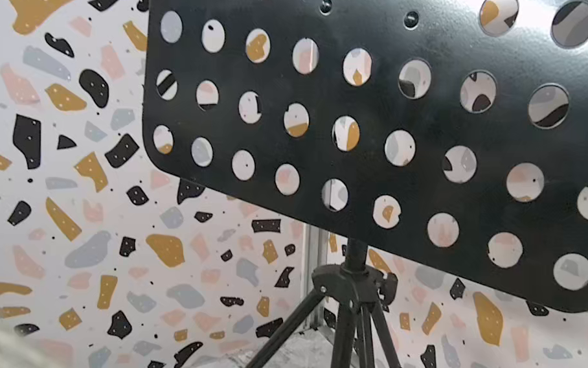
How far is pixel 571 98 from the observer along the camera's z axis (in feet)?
0.770

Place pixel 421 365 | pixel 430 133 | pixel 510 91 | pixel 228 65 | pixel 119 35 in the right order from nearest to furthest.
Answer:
1. pixel 510 91
2. pixel 430 133
3. pixel 228 65
4. pixel 421 365
5. pixel 119 35

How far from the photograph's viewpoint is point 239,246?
0.747 m

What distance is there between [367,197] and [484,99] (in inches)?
3.88

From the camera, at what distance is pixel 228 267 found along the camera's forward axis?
0.745 m

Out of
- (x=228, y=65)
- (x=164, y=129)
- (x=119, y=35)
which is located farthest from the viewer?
(x=119, y=35)

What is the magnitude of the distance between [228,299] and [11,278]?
29.1 cm

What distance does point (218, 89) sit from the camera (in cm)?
38.0

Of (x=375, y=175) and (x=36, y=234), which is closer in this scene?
(x=375, y=175)

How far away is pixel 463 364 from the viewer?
514 mm

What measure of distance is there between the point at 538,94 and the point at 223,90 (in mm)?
237

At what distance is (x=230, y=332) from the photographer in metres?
0.772

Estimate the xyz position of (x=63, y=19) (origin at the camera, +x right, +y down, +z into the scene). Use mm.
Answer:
(-258, -171, 597)

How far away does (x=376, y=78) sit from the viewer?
0.303m

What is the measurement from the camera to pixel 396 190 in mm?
298

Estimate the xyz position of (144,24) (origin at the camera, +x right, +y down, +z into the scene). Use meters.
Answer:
(-0.180, -0.182, 0.631)

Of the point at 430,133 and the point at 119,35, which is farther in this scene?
the point at 119,35

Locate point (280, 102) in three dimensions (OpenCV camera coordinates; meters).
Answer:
(-0.006, -0.055, 0.348)

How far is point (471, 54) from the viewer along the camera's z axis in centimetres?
26.7

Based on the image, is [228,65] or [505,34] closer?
[505,34]

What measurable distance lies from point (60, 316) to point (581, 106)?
2.213 feet

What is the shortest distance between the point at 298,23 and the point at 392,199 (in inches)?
5.33

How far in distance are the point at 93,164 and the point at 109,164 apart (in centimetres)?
1.8
